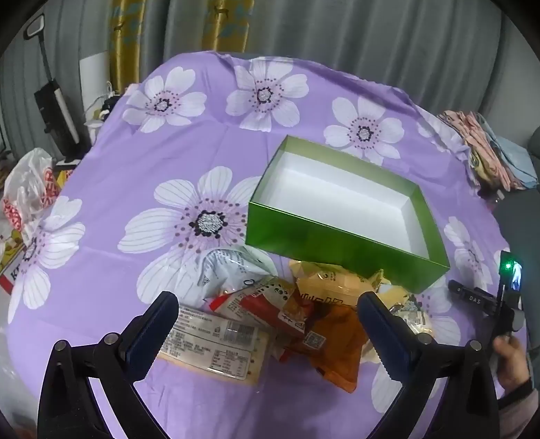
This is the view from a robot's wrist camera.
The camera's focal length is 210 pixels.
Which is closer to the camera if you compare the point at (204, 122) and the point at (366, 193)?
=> The point at (366, 193).
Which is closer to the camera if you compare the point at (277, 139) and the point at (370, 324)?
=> The point at (370, 324).
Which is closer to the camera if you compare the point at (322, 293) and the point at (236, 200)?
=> The point at (322, 293).
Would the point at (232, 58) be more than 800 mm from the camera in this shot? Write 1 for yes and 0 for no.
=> 0
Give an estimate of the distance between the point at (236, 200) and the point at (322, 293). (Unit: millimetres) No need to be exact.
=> 199 mm.
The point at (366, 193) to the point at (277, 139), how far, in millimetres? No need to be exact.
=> 246 mm.
